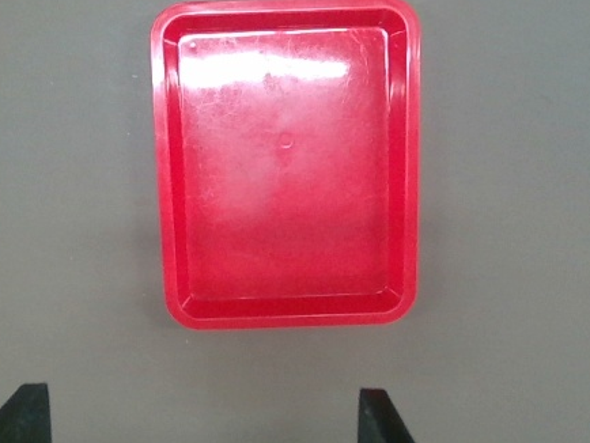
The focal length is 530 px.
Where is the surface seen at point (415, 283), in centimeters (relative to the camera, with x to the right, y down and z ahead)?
(12.4, 6.4, 56.4)

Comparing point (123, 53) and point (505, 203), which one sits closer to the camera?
point (123, 53)

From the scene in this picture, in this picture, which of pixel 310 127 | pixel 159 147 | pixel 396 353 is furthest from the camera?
pixel 396 353

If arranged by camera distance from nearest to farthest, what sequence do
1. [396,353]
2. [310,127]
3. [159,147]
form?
1. [159,147]
2. [310,127]
3. [396,353]

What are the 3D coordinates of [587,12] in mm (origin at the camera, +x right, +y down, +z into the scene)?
(300, -215, 562)

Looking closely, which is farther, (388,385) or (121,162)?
(388,385)

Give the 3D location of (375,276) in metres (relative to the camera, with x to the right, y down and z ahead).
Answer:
(0.087, 0.060, 0.591)

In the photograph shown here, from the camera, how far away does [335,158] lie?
0.564m

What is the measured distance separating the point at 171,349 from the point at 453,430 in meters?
0.339

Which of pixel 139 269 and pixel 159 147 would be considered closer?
pixel 159 147

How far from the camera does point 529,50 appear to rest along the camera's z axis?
0.564 m

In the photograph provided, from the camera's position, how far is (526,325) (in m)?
0.619

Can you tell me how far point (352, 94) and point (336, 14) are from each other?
0.082 metres

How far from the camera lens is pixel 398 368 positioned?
61.6cm

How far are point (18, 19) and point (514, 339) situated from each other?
2.102 ft

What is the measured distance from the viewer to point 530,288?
612 mm

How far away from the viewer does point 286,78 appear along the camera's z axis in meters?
0.544

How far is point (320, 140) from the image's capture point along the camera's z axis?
1.835 feet

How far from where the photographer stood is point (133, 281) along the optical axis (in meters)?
0.571

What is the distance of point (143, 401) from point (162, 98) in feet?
1.129

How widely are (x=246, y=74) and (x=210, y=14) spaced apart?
0.071 meters

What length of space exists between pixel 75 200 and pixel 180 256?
0.130 metres

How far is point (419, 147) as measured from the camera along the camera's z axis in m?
0.571
